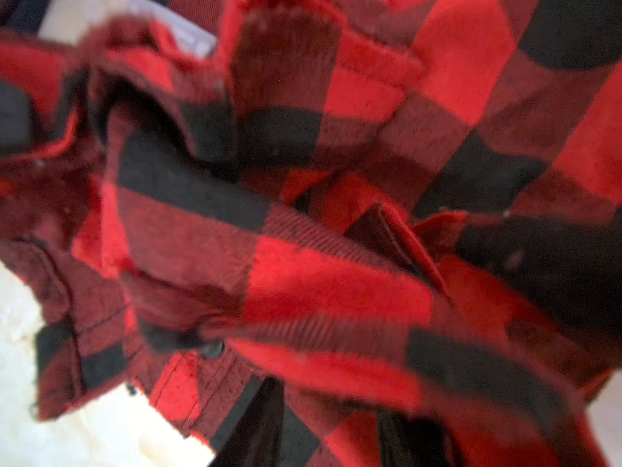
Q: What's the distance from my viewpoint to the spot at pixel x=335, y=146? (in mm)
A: 98 mm
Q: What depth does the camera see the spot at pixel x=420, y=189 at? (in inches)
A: 4.3 in
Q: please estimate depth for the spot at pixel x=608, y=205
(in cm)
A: 8.7 cm
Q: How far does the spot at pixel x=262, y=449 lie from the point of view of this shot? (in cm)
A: 6.7 cm
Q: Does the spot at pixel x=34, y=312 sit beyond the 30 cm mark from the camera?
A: No
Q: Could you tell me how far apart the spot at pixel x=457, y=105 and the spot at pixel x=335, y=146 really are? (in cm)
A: 5.0 cm
